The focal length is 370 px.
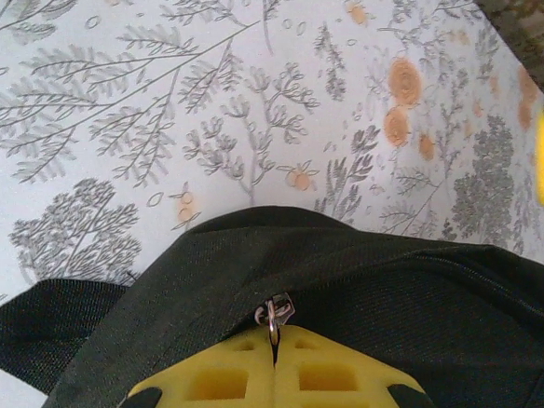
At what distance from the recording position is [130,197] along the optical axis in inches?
6.98

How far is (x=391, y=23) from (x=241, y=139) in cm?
17.5

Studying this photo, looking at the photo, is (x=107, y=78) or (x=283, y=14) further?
(x=283, y=14)

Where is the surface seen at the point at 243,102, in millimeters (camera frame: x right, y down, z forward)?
(-17, -59, 214)

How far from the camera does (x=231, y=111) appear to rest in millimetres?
210

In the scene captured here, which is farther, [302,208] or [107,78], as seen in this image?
[302,208]

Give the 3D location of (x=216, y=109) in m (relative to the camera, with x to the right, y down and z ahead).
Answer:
(-0.031, -0.053, 0.205)

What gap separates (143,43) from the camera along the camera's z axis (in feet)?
0.608

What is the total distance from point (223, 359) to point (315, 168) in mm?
180

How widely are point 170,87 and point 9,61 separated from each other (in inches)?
2.75

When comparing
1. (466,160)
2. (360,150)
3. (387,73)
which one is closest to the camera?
(360,150)

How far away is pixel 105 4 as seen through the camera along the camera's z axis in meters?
0.177

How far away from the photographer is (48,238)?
0.158 m

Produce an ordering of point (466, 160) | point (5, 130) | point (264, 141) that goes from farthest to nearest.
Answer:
point (466, 160) → point (264, 141) → point (5, 130)

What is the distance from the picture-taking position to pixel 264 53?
224 millimetres

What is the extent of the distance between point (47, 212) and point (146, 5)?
116mm

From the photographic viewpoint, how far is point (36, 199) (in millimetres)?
156

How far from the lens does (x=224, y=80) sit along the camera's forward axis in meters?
0.209

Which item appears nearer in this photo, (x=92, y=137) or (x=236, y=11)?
(x=92, y=137)

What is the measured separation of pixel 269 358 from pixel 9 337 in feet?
0.430

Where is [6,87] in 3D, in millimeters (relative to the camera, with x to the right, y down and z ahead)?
(-113, -50, 153)

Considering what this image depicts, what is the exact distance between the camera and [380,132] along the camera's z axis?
0.905ft
